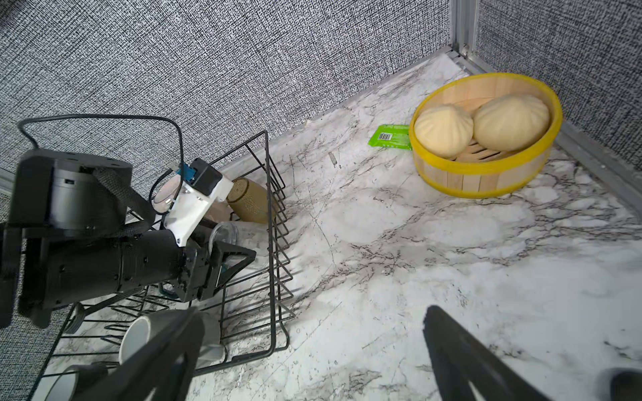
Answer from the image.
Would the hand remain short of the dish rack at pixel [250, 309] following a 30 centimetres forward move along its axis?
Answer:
no
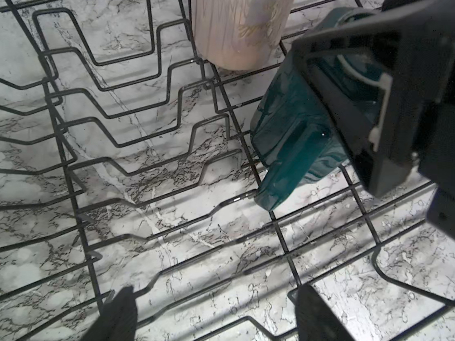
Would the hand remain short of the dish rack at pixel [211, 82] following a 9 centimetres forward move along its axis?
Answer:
yes
